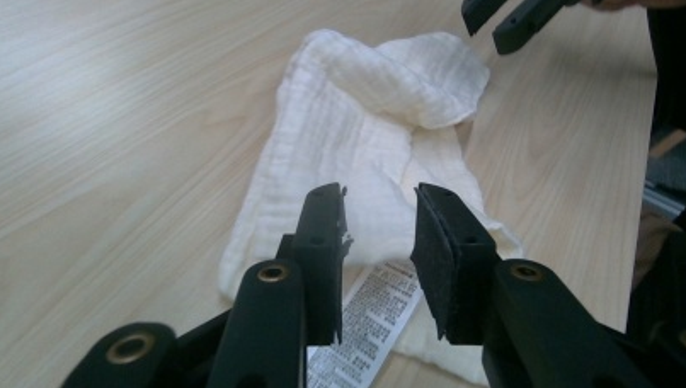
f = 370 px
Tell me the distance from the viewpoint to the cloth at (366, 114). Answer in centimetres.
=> Around 21.8 centimetres
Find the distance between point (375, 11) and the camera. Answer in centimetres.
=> Around 33.1 centimetres
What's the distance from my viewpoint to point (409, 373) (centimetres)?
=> Around 16.1 centimetres
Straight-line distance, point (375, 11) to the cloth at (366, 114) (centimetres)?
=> Around 16.5 centimetres
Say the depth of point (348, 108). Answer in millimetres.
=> Around 211 millimetres
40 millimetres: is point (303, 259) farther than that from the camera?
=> Yes
